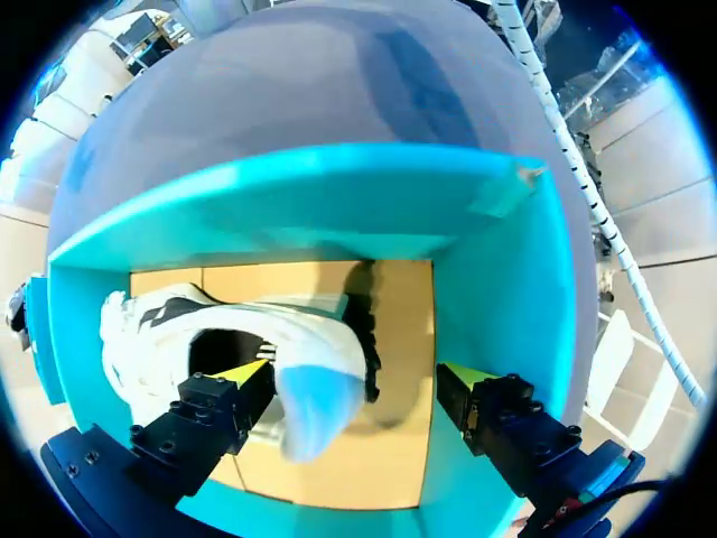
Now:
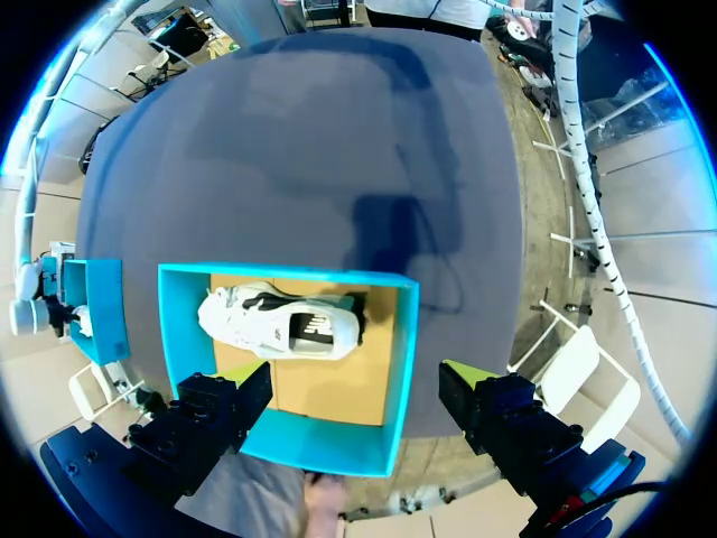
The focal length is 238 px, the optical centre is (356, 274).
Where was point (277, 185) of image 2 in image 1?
[219, 139]
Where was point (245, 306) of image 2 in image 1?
[141, 323]
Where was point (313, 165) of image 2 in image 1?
[270, 104]
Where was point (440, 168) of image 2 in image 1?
[456, 92]
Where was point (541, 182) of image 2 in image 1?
hidden
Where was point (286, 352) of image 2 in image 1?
hidden
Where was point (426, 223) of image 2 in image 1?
hidden
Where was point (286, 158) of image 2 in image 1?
[234, 107]
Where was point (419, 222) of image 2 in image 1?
hidden
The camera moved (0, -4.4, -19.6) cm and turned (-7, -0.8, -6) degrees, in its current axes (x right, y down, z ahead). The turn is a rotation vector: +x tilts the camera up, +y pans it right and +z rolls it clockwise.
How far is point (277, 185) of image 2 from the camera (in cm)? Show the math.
Same point in image 1: (219, 139)
Lens distortion: too large to triangulate
Estimated depth ≈ 39.4 cm
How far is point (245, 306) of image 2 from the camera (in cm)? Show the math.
Same point in image 1: (141, 323)
Lens distortion: too large to triangulate
Estimated depth ≈ 32.8 cm
